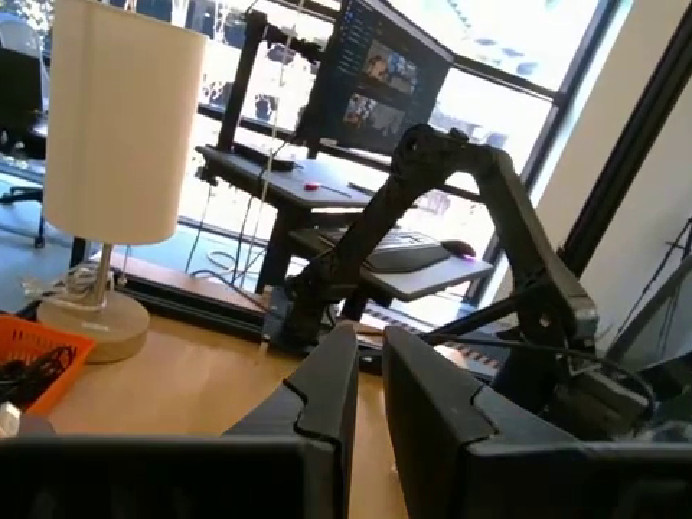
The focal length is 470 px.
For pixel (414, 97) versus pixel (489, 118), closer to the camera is pixel (414, 97).
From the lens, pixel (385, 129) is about 1.42 m away.
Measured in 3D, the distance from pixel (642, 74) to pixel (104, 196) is 3.57 m.
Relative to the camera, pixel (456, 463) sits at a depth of 0.06 m.
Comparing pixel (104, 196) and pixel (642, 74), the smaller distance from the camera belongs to pixel (104, 196).
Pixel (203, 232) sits 3.31 m from the camera.
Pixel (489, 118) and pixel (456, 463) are 3.78 m apart.
